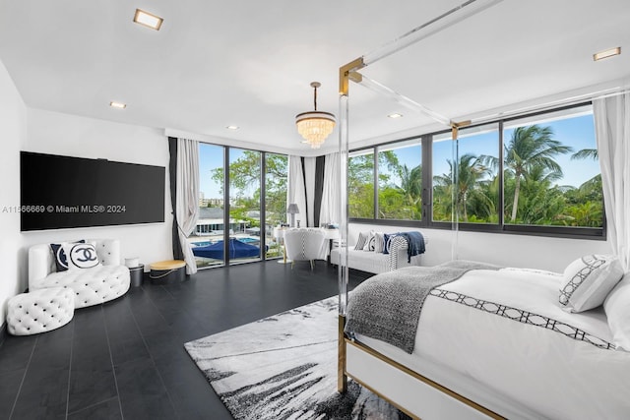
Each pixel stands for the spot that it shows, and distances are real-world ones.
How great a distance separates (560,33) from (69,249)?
5379mm

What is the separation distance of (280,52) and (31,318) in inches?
129

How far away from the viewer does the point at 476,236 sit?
4.04 metres

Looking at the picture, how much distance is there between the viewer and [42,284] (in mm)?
3123

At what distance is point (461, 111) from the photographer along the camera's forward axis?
12.6 feet

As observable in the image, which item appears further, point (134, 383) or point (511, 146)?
point (511, 146)

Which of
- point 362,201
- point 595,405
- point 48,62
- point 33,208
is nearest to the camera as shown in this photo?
point 595,405

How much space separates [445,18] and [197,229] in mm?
4923

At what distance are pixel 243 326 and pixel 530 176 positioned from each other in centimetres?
405

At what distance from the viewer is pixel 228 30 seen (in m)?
2.08

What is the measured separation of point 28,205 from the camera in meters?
3.44

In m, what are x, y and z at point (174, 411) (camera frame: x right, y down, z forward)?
(-0.83, 1.19, 1.70)

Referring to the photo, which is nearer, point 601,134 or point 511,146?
point 601,134

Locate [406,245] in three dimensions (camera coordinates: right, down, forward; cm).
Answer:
(132, 51, 420)

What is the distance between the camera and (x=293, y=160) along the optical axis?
6594 millimetres

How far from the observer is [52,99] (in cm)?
344

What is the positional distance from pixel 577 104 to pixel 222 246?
5577mm

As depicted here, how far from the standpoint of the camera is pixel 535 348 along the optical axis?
1.14m

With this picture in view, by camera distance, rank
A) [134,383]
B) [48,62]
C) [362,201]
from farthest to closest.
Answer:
[362,201] → [48,62] → [134,383]

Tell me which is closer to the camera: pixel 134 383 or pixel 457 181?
pixel 134 383

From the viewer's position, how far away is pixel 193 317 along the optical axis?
3076 millimetres

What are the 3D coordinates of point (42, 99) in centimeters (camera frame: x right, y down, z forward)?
(-324, -131, 344)

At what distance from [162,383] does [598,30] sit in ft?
12.9
